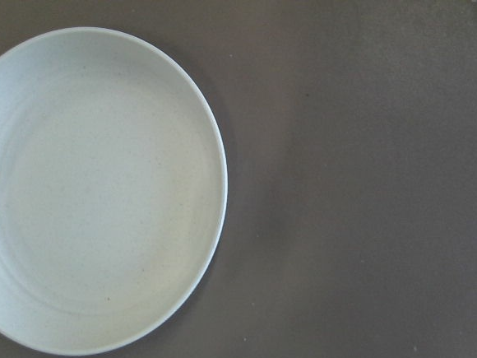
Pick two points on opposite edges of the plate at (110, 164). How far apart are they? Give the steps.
Physical size ≈ 19.7 cm
Edge pixels: (109, 30), (109, 349)
Size in pixels = 349 − 30 = 319 px
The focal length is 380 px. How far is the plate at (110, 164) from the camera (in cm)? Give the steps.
Depth = focal length × physical size / size in pixels = 380 × 19.7 / 319 = 23.5 cm
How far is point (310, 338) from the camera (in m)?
0.229
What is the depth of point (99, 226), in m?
0.256
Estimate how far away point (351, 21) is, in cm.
23.3
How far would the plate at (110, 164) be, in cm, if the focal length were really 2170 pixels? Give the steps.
Depth = focal length × physical size / size in pixels = 2170 × 19.7 / 319 = 134.0 cm
